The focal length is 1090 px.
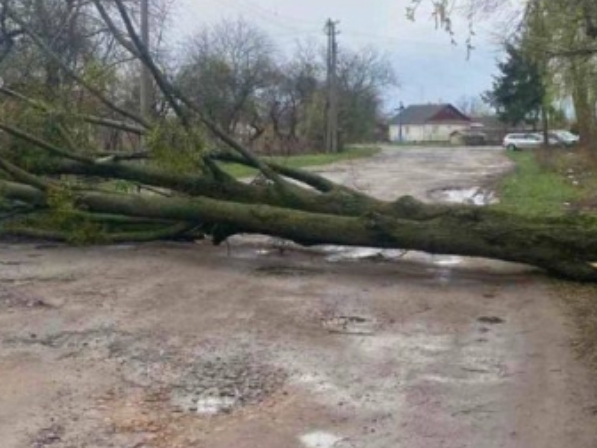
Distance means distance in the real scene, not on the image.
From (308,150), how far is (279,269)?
52.0 meters

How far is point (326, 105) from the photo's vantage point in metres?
67.9

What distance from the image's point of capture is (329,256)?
13847mm

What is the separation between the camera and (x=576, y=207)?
21.2 meters

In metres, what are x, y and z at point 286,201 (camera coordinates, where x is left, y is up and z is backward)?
(0.16, 0.28, -13.68)

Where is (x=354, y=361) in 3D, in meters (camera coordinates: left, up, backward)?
(-0.38, -0.98, -7.92)

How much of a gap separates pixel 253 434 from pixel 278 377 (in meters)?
1.35

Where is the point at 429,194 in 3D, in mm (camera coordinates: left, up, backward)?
(-2868, 665, -24917)

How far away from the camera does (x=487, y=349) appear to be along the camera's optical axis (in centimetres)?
854

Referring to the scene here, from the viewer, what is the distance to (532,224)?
1221 centimetres

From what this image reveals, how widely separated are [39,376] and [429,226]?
253 inches

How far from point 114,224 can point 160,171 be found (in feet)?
3.34

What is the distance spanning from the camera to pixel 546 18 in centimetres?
1741

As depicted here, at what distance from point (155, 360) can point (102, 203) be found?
6.85 metres

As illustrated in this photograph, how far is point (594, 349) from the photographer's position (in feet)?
27.9

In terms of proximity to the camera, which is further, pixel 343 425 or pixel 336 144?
pixel 336 144

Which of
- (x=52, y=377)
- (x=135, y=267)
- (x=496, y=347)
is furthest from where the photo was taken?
(x=135, y=267)

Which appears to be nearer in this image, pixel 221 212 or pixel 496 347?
pixel 496 347

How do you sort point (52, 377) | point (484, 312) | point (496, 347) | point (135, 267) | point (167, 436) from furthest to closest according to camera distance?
point (135, 267) → point (484, 312) → point (496, 347) → point (52, 377) → point (167, 436)

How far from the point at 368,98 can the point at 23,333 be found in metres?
72.4

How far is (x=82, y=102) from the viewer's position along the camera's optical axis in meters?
16.0

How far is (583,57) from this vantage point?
19.7m

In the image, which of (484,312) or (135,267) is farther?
(135,267)
